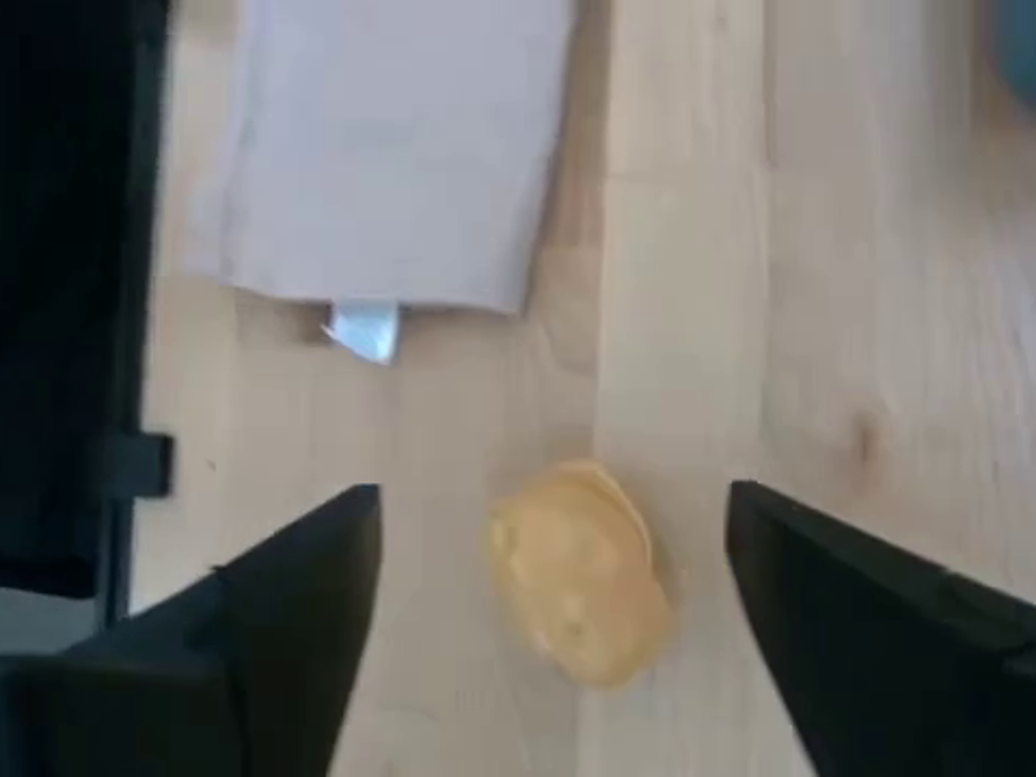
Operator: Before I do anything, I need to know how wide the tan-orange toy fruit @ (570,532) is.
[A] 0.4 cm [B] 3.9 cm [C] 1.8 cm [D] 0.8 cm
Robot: [B]
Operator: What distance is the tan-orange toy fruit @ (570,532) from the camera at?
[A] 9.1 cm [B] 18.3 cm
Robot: [B]
